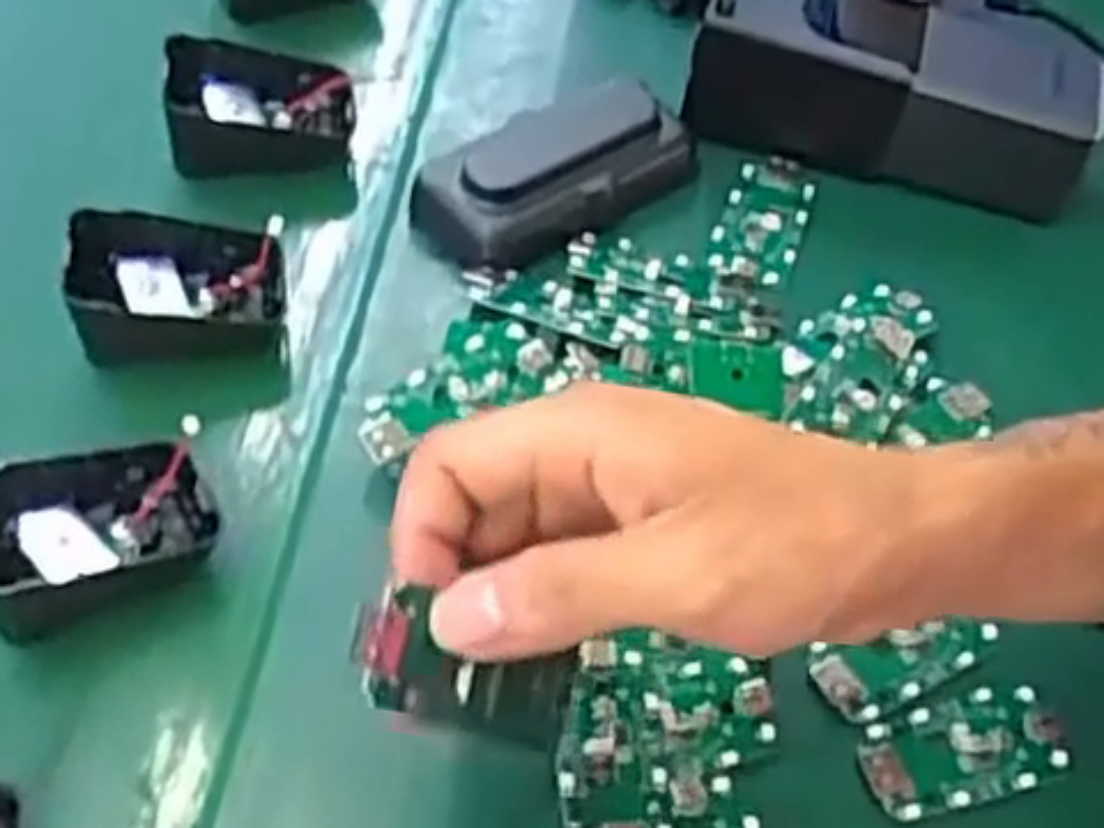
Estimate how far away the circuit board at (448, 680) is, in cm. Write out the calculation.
Endpoints: (360, 634), (566, 711)
Actual size ≈ 5.0 cm
Apparent size = √((566 - 360)² + (711 - 634)²) = 220 px
Focal length ≈ 1460 px
Depth = focal length · actual size / apparent size = 1460 · 5.0 / 220 = 33.2 cm
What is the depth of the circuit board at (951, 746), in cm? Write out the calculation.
Endpoints: (863, 785), (1058, 721)
Actual size ≈ 6.0 cm
Apparent size = √((1058 - 863)² + (785 - 721)²) = 205 px
Depth = focal length · actual size / apparent size = 1460 · 6.0 / 205 = 42.7 cm
